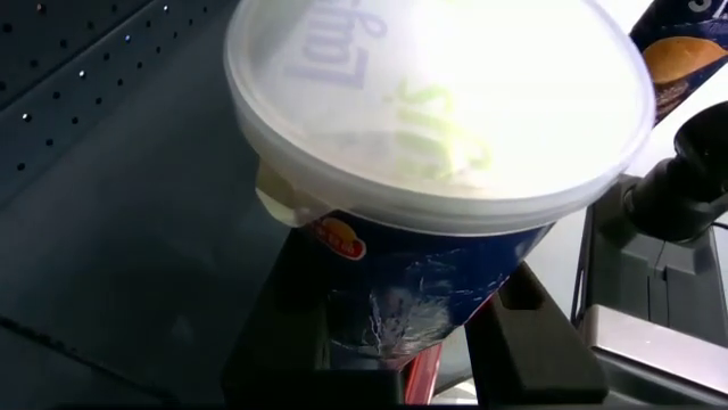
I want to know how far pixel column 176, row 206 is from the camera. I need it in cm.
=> 27.3 centimetres
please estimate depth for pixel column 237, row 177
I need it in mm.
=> 293 millimetres
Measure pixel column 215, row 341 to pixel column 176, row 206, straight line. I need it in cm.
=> 10.4 centimetres
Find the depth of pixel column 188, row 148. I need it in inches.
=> 11.9 inches
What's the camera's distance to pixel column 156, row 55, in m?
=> 0.351 metres
